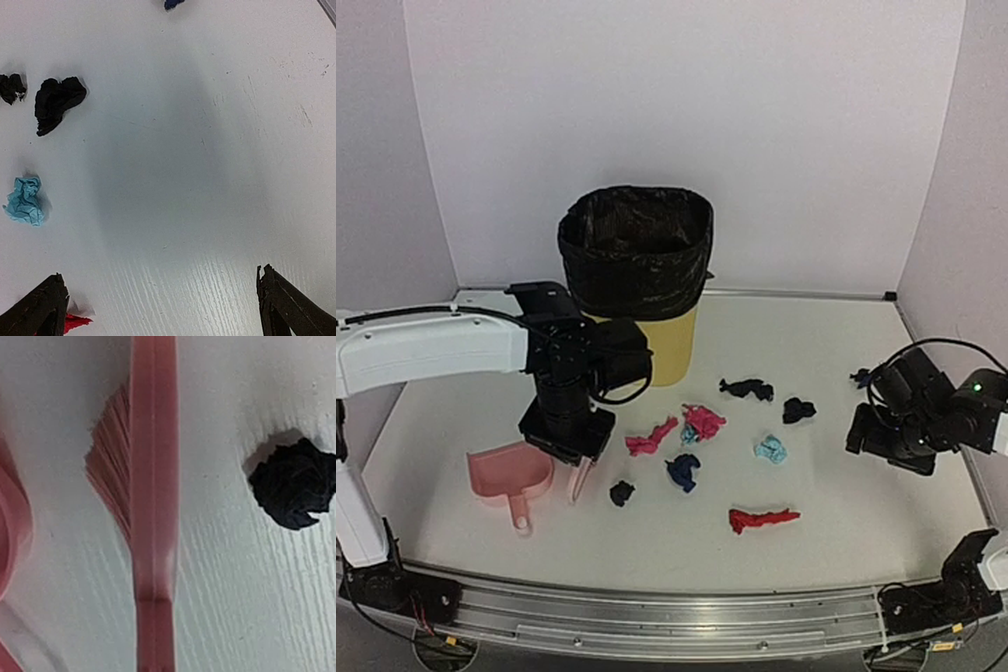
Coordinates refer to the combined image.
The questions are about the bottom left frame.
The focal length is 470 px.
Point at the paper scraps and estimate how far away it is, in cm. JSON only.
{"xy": [298, 484], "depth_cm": 17.2}
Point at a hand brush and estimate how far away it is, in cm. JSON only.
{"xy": [153, 493], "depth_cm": 10.6}
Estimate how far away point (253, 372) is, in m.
0.179
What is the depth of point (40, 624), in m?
0.232
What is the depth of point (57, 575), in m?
0.221
